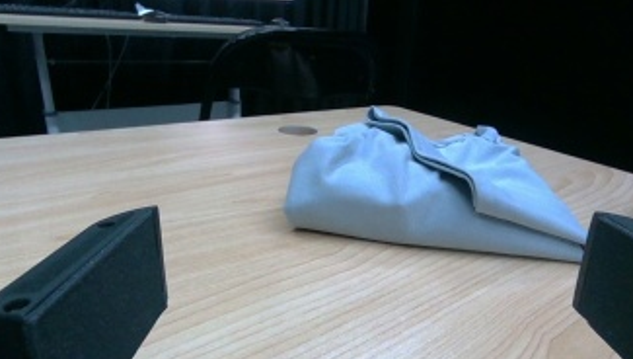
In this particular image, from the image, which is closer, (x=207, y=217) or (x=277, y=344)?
(x=277, y=344)

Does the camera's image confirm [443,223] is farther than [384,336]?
Yes

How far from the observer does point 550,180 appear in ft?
1.362

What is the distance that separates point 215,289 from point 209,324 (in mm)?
27

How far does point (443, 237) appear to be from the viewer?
0.262 m

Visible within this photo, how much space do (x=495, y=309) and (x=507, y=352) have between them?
31 mm

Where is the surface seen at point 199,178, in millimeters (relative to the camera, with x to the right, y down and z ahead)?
(-100, -1, 362)

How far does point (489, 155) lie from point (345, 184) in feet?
0.492

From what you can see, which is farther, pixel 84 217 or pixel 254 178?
pixel 254 178

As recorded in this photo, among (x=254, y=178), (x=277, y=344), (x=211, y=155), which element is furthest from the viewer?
(x=211, y=155)

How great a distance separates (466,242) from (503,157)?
0.111m

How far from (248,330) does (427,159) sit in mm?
155

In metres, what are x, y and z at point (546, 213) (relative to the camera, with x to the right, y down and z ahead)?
(0.140, 0.021, 0.253)

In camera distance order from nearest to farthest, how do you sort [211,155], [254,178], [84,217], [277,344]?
[277,344] → [84,217] → [254,178] → [211,155]

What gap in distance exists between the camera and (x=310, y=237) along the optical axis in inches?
10.88

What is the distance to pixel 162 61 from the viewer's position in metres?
1.642

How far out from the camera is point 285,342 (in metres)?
0.185

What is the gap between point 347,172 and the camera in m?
0.268

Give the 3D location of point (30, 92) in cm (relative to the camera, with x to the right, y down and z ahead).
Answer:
(-105.2, -31.8, 156.0)

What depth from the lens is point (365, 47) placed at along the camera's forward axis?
90.7 centimetres

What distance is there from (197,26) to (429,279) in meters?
1.334

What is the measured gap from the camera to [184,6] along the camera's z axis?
1676 millimetres

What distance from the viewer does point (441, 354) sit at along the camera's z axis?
0.600ft
